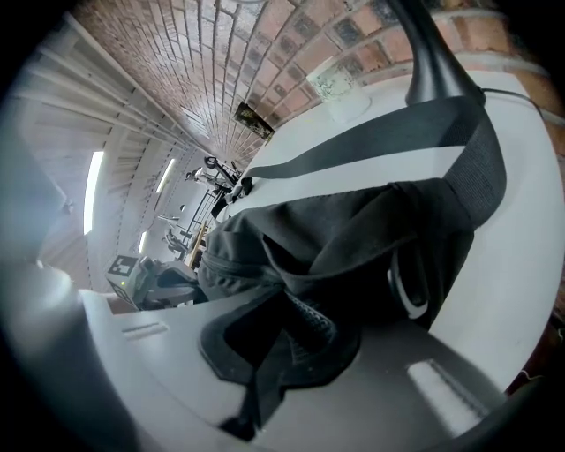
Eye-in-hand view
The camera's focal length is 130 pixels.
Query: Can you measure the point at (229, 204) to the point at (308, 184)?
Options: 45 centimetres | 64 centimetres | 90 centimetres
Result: 45 centimetres
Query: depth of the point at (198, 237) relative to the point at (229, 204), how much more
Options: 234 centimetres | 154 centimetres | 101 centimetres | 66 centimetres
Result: 66 centimetres
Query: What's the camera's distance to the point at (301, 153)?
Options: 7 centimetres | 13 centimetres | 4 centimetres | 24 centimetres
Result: 24 centimetres
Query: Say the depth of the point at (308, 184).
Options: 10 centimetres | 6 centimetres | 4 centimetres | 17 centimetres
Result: 17 centimetres
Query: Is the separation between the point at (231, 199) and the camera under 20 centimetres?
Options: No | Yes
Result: No
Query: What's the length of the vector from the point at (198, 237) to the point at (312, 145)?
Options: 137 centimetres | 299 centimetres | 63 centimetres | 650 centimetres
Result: 137 centimetres
